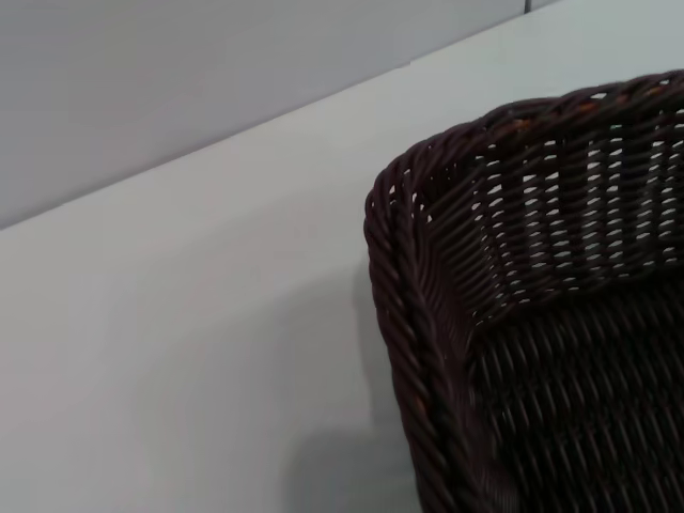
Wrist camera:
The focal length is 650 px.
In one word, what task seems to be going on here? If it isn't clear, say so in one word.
Unclear
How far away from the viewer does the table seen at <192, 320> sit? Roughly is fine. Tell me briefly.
Maybe 42 cm.
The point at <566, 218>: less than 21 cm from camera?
nope
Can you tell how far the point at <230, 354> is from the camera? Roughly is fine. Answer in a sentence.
It's about 40 cm away.
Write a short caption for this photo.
Dark wicker basket on a white surface
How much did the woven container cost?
The photo doesn't show its price, so I can't tell.
